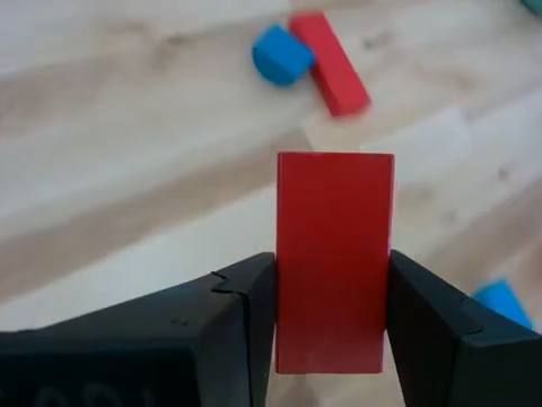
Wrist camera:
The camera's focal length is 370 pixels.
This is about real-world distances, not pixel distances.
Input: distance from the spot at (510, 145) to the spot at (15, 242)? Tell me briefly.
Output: Best guess: 0.377 metres.
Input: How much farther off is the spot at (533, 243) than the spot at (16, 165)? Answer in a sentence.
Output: I'd say 0.068 metres.
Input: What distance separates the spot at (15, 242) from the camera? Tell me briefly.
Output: Depth: 0.200 metres.
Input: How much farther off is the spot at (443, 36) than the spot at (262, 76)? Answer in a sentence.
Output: I'd say 0.070 metres.
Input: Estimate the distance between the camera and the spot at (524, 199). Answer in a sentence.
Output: It's roughly 0.296 metres from the lens.
